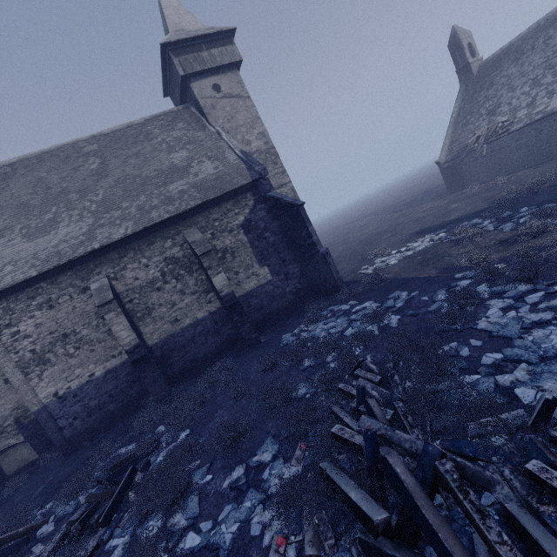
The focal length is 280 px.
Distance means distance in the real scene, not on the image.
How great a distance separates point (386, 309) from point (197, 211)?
9298 millimetres

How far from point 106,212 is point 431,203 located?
2647cm

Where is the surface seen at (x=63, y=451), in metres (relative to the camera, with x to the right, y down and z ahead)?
(-8.67, 6.95, 11.21)

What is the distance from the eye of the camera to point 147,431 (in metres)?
9.59

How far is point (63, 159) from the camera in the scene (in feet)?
46.0

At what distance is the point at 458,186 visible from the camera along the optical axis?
24.8 m

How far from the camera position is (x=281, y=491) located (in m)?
4.80

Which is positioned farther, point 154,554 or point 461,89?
point 461,89

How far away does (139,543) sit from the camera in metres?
4.95

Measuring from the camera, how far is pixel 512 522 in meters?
2.87

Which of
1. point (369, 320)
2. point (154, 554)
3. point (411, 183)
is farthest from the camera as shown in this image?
point (411, 183)

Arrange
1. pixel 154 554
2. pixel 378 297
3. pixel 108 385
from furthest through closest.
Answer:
pixel 108 385 → pixel 378 297 → pixel 154 554

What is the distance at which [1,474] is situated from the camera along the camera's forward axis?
37.1ft

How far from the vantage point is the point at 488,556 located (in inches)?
112

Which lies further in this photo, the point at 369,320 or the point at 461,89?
the point at 461,89

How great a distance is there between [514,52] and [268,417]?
3176 cm

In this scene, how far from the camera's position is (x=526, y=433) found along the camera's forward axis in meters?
3.75

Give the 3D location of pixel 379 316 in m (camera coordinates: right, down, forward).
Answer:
(3.27, 1.23, 9.05)

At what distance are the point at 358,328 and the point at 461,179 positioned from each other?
2300cm

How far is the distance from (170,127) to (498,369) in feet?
58.0

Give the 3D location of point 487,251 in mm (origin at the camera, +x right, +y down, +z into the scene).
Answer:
(6852, -869, 9117)

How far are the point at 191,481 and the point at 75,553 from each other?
100 inches

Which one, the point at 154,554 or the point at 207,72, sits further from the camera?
the point at 207,72
